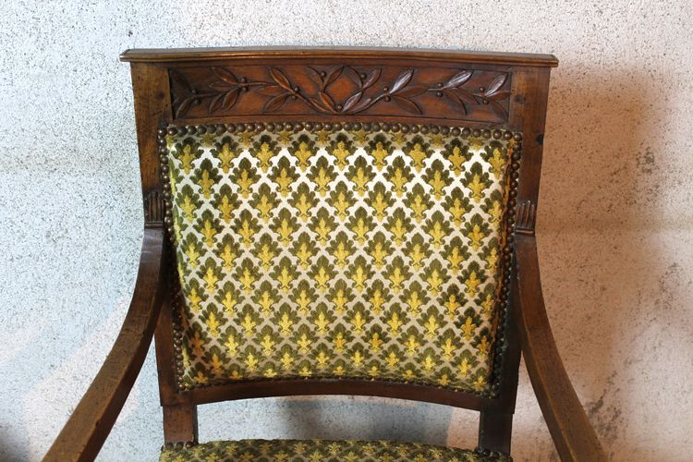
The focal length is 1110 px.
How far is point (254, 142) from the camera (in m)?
1.373
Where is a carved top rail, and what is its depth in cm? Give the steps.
Pixel: (339, 81)
Edge pixels: (121, 55), (553, 63)
Apparent span = sqrt((553 - 121)^2 + (63 - 55)^2) = 432 px
Actual span: about 53.0 cm
Distance = focal length * actual span / apparent span = 1110 * 53.0 / 432 = 136.2 cm
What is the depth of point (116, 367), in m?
1.308
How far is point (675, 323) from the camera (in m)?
1.752
